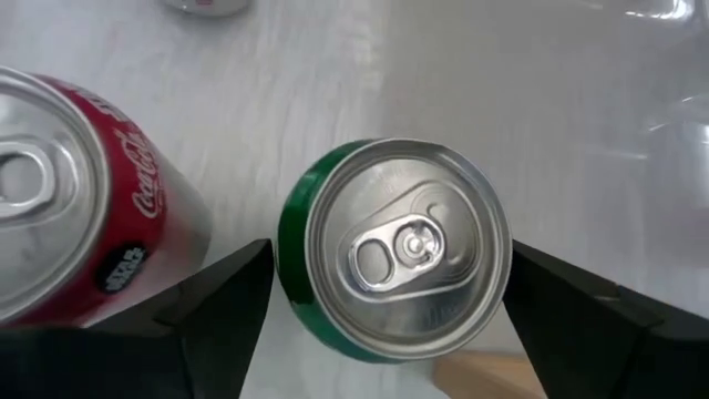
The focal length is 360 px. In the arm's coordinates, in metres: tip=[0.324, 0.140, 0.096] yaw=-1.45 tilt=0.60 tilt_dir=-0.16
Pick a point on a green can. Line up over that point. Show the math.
Green can: pixel (394, 249)
Where the gripper would land: (388, 260)
Error right in the picture: about -0.004 m
Error up in the picture: about 0.001 m
Picture right, in the arm's axes = (cos(yaw), sin(yaw)) = (cos(-1.45), sin(-1.45)) = (0.121, -0.993)
Picture up, in the arm's axes = (-sin(yaw), cos(yaw)) = (0.993, 0.121)
Move = error right * picture right + error up * picture up = -0.004 * (0.121, -0.993) + 0.001 * (0.993, 0.121) = (0.001, 0.004) m
New position = tip + move = (0.324, 0.140) + (0.001, 0.004) = (0.325, 0.144) m
Length of the move = sqrt(0.001^2 + 0.004^2) = 0.004 m
Lined up already (within 0.02 m)? 0.004 < 0.02, so yes
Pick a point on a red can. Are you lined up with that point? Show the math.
Red can: pixel (67, 200)
Where the gripper would land: (388, 260)
Error right in the picture: about -0.076 m
Error up in the picture: about 0.010 m
Picture right, in the arm's axes = (cos(yaw), sin(yaw)) = (cos(-1.45), sin(-1.45)) = (0.121, -0.993)
Picture up, in the arm's axes = (-sin(yaw), cos(yaw)) = (0.993, 0.121)
Move = error right * picture right + error up * picture up = -0.076 * (0.121, -0.993) + 0.010 * (0.993, 0.121) = (0.001, 0.077) m
New position = tip + move = (0.324, 0.140) + (0.001, 0.077) = (0.325, 0.217) m
Length of the move = sqrt(0.001^2 + 0.077^2) = 0.077 m
Lined up (within 0.02 m)? 0.077 >= 0.02, so no
